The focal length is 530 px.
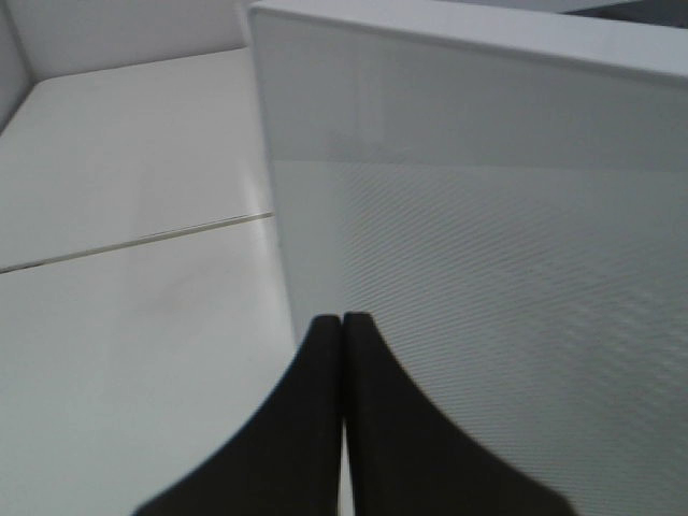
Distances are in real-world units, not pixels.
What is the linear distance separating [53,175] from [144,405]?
0.428 metres

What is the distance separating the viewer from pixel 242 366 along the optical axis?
0.384m

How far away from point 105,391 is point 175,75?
69.5 centimetres

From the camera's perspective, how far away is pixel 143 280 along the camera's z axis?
19.04 inches

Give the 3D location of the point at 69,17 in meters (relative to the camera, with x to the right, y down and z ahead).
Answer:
(-0.451, -0.359, 0.887)

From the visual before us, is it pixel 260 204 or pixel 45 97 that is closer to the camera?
pixel 260 204

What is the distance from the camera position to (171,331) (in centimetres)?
42.2

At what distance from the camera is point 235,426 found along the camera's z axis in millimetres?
342

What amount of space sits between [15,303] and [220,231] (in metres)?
0.189

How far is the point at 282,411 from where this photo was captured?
8.0cm

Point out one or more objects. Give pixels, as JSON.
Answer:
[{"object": "microwave door", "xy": [484, 270]}]

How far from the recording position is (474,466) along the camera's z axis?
0.065 meters

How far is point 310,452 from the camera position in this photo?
0.226 ft

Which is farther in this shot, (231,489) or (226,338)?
(226,338)

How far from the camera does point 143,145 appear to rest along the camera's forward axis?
72.0cm

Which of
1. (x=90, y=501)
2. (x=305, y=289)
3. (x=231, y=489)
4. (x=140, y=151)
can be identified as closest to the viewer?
(x=231, y=489)

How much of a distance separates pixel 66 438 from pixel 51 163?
465 millimetres

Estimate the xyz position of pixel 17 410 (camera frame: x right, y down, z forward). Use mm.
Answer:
(-225, 122, 372)
